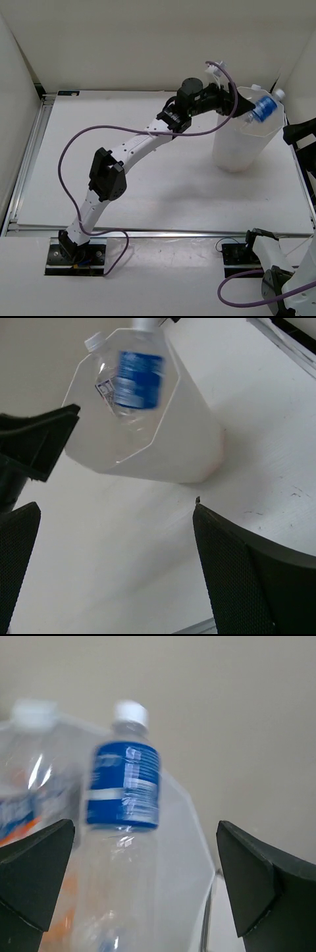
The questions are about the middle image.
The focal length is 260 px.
With respect to the gripper, is the bin at x=179, y=450 located on the left or on the right?
right
what is distance of the bin at x=179, y=450 to the camera
Answer in millimetres. Roughly is fine.
373
